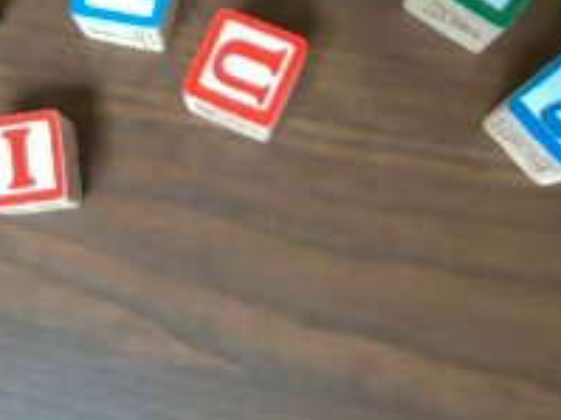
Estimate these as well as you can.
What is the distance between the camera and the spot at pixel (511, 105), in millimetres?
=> about 294 millimetres
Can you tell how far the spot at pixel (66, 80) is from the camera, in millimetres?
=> about 317 millimetres
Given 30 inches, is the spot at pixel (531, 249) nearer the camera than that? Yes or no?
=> yes
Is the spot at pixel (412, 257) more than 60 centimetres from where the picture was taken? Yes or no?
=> no
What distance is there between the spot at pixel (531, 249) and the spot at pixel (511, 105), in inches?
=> about 2.1 inches
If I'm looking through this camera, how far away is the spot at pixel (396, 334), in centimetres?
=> about 31.6 centimetres
